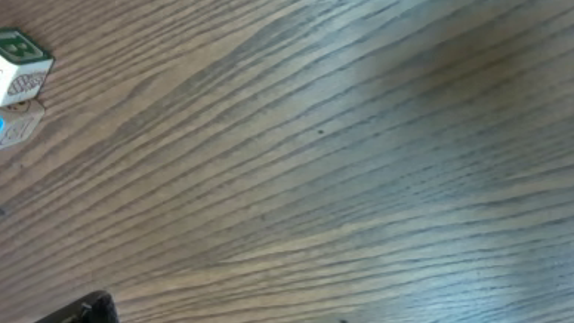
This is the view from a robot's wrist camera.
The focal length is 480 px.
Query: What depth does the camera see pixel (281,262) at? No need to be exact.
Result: 30 cm
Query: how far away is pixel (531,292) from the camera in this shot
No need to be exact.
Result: 25 cm
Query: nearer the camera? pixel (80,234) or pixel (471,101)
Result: pixel (471,101)
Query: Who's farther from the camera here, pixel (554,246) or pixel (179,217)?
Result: pixel (179,217)
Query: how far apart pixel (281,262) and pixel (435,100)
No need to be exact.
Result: 14 cm
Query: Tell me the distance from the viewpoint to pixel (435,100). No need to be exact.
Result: 23 cm
